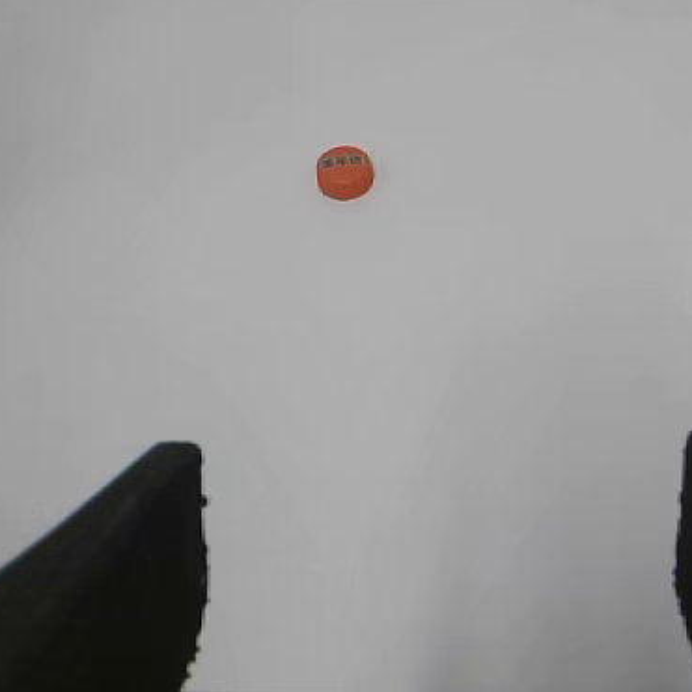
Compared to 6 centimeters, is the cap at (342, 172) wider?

No

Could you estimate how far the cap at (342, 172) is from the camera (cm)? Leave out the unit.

47.8

